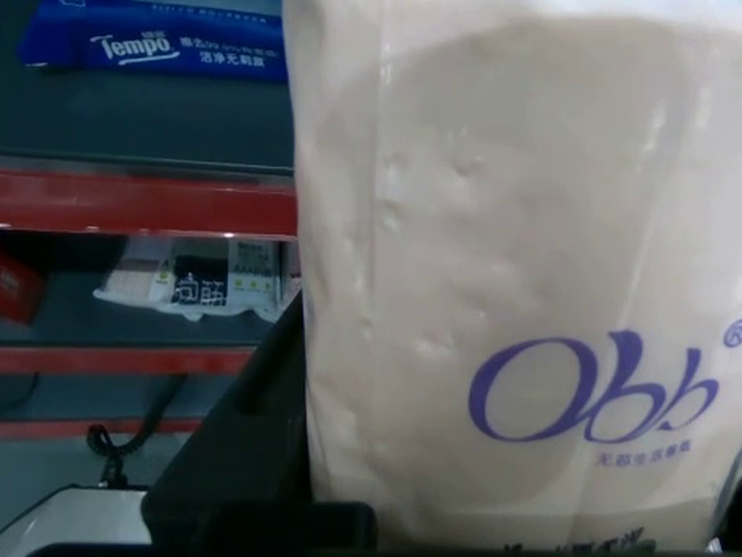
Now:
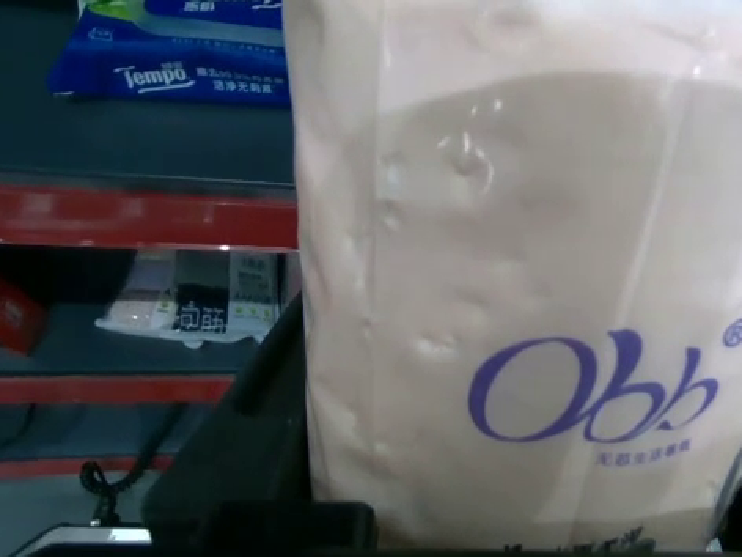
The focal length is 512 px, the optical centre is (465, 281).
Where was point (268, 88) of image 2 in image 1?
[259, 61]
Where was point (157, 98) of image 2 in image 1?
[140, 69]
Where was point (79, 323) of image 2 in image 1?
[77, 293]
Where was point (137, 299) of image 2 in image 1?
[135, 270]
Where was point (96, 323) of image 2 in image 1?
[94, 293]
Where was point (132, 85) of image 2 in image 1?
[112, 56]
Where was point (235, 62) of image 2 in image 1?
[222, 32]
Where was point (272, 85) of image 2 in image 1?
[264, 58]
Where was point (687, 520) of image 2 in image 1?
moved
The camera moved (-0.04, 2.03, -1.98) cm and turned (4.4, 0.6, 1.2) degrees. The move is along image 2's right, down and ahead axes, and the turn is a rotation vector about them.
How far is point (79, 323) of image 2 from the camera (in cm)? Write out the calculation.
Match in image 1: (77, 293)
Lens distortion: small
With the camera's turn undone = (77, 293) rotated by (-4.4, -0.6, -1.2) degrees = (67, 341)
Disparity in y = 341 − 323 = 18 px
Pixels from centre = 341 − 281 = 60 px
Depth = (focal length × move down − pixels from centre × move ahead) / disparity = (512 × 2.03 − 60 × (-1.98)) / 18 = (1039.36 − (-118.8)) / 18 = 1158.16 / 18 = 64.3 cm
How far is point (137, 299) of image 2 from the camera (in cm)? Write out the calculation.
Match in image 1: (135, 270)
Lens distortion: small
With the camera's turn undone = (135, 270) rotated by (-4.4, -0.6, -1.2) degrees = (127, 316)
Disparity in y = 316 − 299 = 17 px
Pixels from centre = 316 − 281 = 35 px
Depth = (focal length × move down − pixels from centre × move ahead) / disparity = (512 × 2.03 − 35 × (-1.98)) / 17 = (1039.36 − (-69.3)) / 17 = 1108.66 / 17 = 65.2 cm
